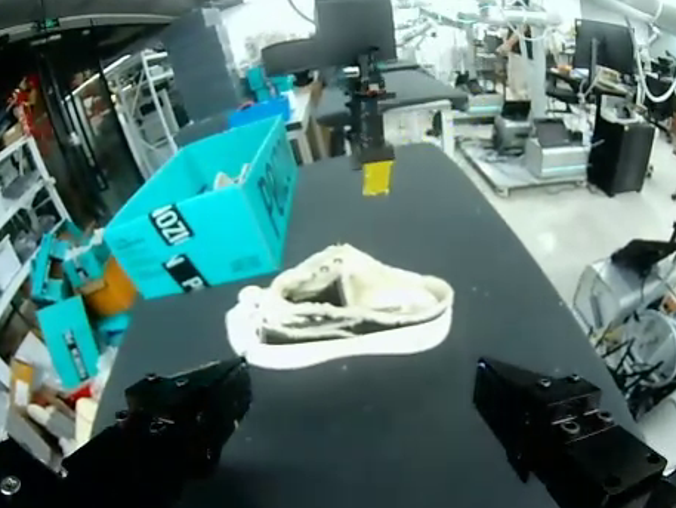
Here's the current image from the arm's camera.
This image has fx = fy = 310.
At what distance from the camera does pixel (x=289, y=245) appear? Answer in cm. 54.0 cm.
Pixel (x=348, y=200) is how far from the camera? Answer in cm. 61.4 cm.
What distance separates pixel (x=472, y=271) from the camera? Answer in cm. 39.6 cm.
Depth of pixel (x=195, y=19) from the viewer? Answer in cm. 125.5 cm.
